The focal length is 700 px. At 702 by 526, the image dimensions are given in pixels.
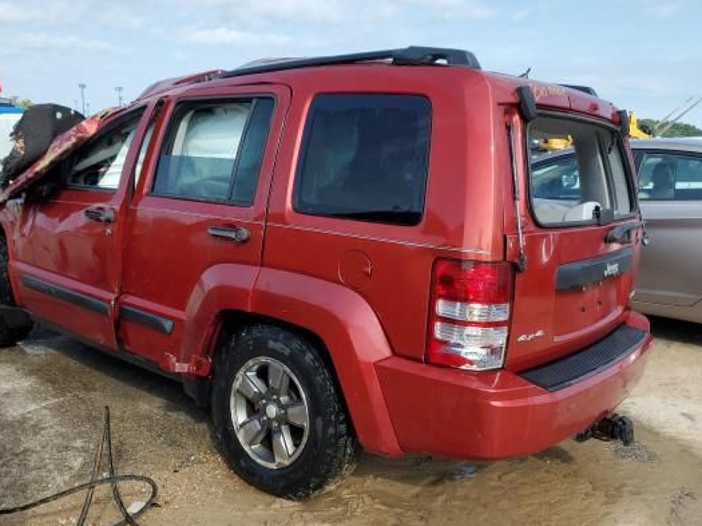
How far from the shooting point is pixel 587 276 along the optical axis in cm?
287

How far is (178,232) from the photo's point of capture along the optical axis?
3.27 meters

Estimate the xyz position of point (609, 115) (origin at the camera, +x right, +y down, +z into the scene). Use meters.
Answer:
(1.20, -0.69, 3.34)

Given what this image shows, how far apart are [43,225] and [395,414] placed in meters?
2.65

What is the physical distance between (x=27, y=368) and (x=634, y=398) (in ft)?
12.9

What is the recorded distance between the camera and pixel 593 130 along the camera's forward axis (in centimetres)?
337

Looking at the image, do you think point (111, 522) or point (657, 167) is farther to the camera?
point (657, 167)

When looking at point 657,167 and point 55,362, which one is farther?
point 657,167

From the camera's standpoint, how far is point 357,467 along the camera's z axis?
3385 mm

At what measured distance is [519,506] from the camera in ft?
10.2

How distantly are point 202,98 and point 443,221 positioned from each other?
1556 mm

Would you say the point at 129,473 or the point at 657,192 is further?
the point at 657,192

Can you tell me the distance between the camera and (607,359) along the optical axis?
2.96m

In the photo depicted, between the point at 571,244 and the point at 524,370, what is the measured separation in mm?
539

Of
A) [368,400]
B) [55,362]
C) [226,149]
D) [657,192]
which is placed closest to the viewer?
[368,400]

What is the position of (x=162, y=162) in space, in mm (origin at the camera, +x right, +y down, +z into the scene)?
(-946, -503, 3500)

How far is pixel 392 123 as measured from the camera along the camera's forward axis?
2.64 meters

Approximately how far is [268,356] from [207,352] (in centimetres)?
42

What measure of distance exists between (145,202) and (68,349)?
2.00 metres

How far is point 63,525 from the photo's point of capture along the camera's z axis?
2774 mm

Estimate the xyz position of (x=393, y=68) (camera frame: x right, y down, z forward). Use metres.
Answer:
(0.16, -0.74, 2.69)

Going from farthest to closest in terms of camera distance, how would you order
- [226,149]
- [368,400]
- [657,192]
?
[657,192] > [226,149] > [368,400]

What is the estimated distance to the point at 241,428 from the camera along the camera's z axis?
313 cm
